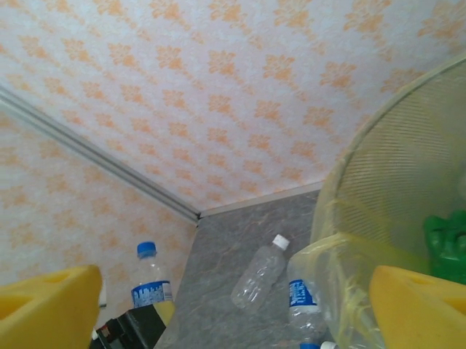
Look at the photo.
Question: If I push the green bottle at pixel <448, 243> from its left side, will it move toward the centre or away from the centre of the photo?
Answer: away from the centre

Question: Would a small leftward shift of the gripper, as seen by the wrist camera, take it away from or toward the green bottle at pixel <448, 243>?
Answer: away from

